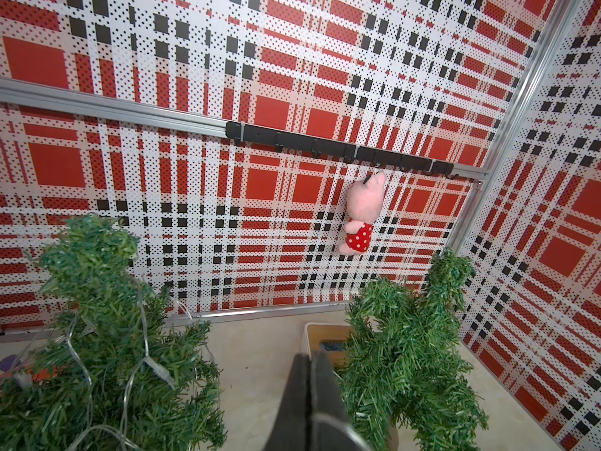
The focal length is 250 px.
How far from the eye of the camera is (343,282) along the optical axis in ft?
2.773

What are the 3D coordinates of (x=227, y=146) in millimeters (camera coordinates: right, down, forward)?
(-152, -155, 531)

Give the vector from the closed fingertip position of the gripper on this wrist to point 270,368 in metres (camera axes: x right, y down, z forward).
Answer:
(-0.070, 0.254, 0.482)

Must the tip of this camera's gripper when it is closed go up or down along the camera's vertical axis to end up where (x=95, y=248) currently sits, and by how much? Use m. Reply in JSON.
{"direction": "up", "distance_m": 0.034}

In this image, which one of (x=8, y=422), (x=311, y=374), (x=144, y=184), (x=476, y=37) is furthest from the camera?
(x=476, y=37)

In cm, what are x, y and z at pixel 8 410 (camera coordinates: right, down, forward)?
(-22.7, 13.5, 20.6)

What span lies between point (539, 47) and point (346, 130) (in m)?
0.568

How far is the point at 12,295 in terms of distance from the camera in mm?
539

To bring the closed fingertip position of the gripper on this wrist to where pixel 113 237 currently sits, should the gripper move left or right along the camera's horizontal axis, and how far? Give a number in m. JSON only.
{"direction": "left", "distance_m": 0.143}

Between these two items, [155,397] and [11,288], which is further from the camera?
[11,288]

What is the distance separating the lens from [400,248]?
0.835 metres

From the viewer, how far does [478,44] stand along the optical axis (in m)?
0.586

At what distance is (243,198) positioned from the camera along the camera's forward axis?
59.9 cm

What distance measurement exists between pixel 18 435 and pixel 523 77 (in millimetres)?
1077

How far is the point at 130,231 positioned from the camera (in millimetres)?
557

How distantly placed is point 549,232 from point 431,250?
311mm

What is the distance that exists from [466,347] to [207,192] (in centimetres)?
83.8

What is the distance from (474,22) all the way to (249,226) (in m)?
0.687

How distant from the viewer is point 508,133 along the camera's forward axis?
706 millimetres

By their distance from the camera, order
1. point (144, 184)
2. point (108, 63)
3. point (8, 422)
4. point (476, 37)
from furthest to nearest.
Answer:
point (476, 37), point (144, 184), point (108, 63), point (8, 422)

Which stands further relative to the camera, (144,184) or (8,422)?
(144,184)

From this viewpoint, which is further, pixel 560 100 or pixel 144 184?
pixel 560 100

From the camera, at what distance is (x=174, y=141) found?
0.499 meters

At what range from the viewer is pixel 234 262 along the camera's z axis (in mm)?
680

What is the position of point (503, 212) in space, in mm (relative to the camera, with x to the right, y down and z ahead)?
(604, -37, 734)

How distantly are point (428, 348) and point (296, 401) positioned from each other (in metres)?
0.345

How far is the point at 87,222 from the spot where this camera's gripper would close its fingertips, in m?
0.183
